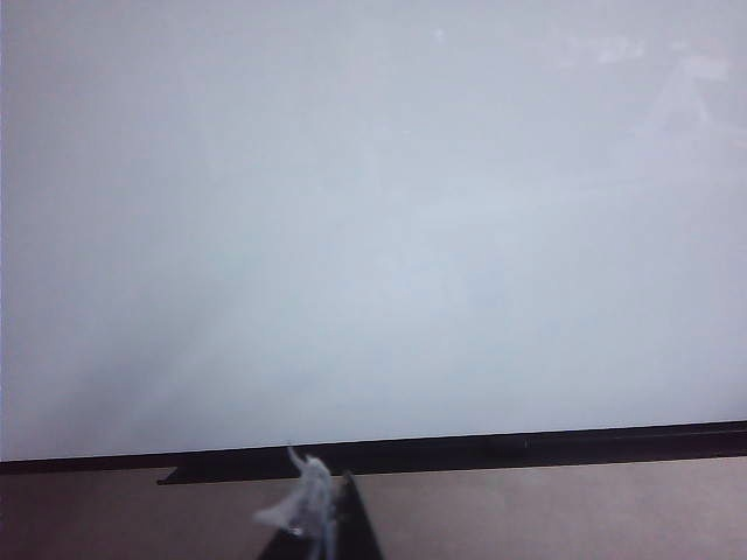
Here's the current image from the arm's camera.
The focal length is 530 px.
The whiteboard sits 42.8 centimeters from the camera.
